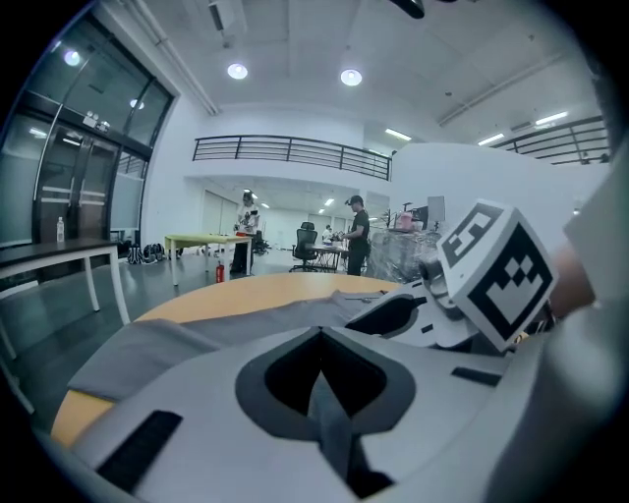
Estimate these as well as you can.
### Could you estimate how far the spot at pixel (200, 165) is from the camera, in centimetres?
333.3 cm.

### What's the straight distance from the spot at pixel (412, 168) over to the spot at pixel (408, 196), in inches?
28.5 in.

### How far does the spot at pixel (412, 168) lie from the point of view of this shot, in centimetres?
293.2 cm.

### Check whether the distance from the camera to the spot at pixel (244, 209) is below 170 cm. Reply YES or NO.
NO.

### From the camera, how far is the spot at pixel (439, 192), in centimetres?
218.9 cm.

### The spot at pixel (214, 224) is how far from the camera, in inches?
220.5 in.

